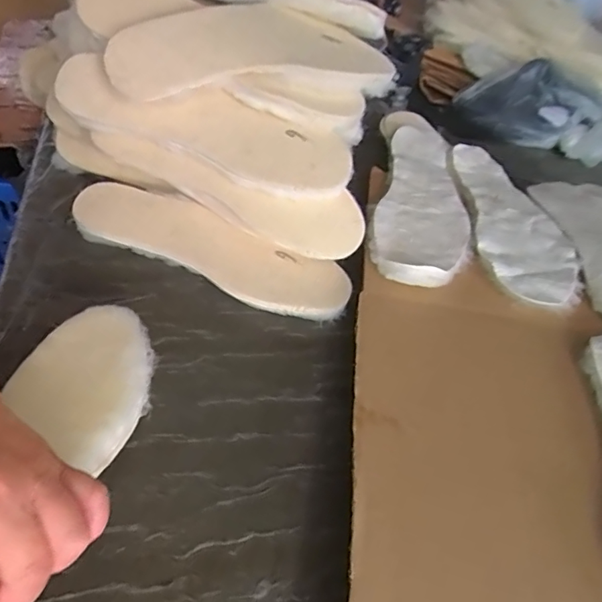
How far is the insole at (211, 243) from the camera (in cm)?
48.8
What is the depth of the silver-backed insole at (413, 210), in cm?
56.6
